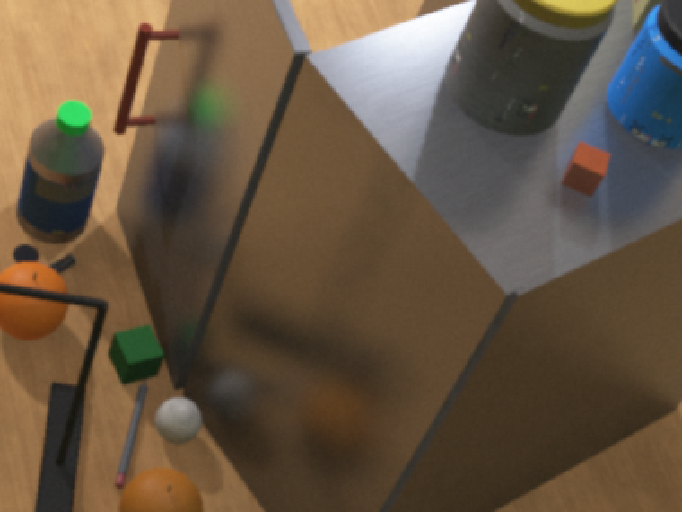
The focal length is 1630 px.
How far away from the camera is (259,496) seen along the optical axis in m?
1.387

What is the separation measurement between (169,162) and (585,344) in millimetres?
395

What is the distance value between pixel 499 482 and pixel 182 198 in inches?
14.12

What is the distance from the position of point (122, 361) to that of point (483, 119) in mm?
456

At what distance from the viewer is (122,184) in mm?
1514

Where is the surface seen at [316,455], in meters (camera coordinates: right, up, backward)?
(-0.019, -0.157, -1.287)

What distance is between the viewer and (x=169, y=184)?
1390mm

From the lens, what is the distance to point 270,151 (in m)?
1.199

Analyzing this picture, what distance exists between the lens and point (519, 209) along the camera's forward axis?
108.3 centimetres

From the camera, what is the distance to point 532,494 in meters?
1.477

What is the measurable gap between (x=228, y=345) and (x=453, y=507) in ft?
0.748

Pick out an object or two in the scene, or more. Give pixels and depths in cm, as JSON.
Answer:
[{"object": "cube", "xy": [135, 354], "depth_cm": 140.9}, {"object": "block", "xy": [585, 169], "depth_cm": 109.2}, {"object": "ball", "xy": [178, 421], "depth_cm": 137.7}]

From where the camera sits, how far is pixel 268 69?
1.163 m

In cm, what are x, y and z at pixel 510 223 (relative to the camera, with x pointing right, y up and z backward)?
(11.1, 2.1, -107.2)

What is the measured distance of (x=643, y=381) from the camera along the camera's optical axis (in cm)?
141.6
